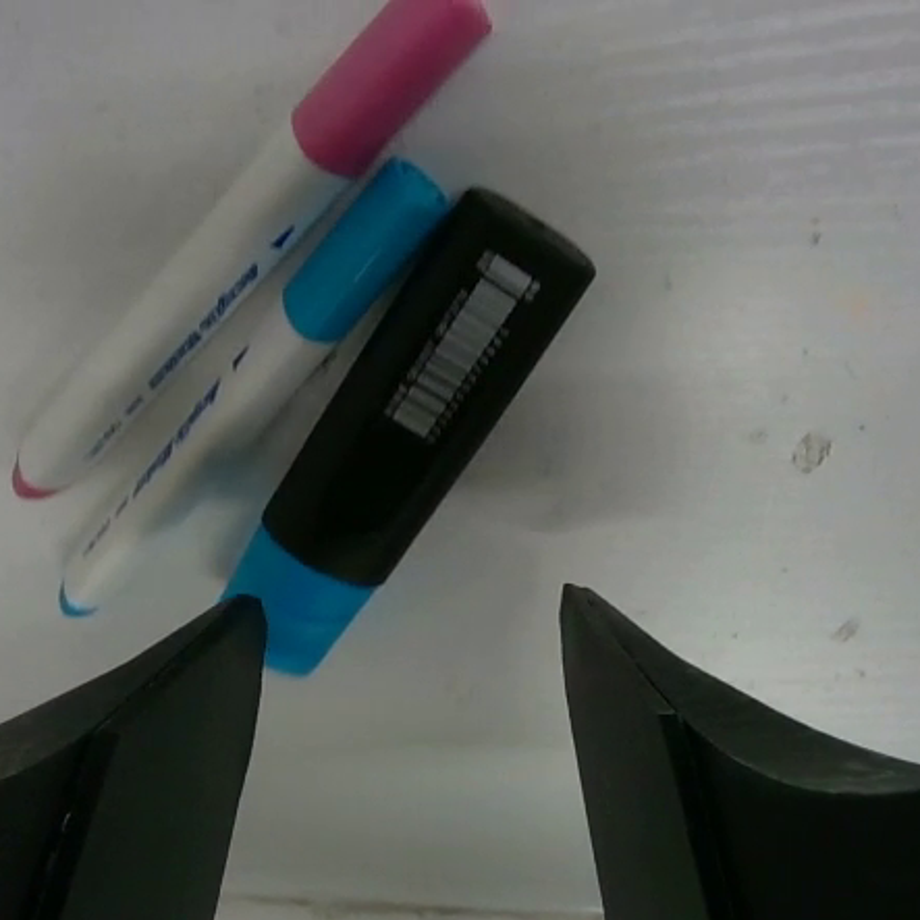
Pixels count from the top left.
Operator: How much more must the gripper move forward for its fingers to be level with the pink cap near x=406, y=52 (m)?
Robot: 0.040 metres
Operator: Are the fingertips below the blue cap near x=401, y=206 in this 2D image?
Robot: yes
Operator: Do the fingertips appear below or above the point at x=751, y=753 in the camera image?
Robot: above
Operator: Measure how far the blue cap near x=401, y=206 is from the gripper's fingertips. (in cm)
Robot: 6.9 centimetres
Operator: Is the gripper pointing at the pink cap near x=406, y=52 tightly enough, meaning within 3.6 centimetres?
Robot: no
